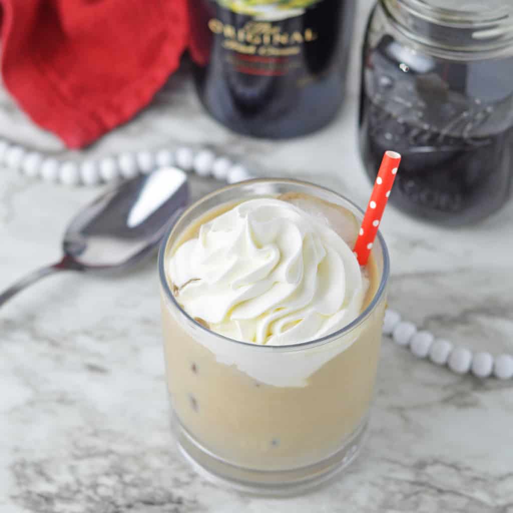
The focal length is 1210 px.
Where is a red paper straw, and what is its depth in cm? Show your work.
Location: (376, 206)
Edges: (359, 263), (393, 152)
Apparent size = √((393 - 359)² + (263 - 152)²) = 116 px
Real size ≈ 4.2 cm
Depth = focal length × real size / apparent size = 1210 × 4.2 / 116 = 43.8 cm
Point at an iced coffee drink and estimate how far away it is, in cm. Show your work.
Location: (272, 332)
Edges: (272, 180), (272, 491)
Apparent size = 491 - 180 = 311 px
Real size ≈ 11.5 cm
Depth = focal length × real size / apparent size = 1210 × 11.5 / 311 = 44.7 cm
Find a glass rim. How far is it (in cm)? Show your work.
Location: (289, 346)
Edges: (159, 252), (383, 291)
Apparent size = √((383 - 159)² + (291 - 252)²) = 227 px
Real size ≈ 8.2 cm
Depth = focal length × real size / apparent size = 1210 × 8.2 / 227 = 43.7 cm
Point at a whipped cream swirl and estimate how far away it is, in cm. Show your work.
Location: (269, 275)
Edges: (169, 262), (367, 285)
Apparent size = √((367 - 169)² + (285 - 262)²) = 199 px
Real size ≈ 7.3 cm
Depth = focal length × real size / apparent size = 1210 × 7.3 / 199 = 44.4 cm
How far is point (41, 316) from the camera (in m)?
0.56
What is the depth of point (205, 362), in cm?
43.9
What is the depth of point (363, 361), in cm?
45.3
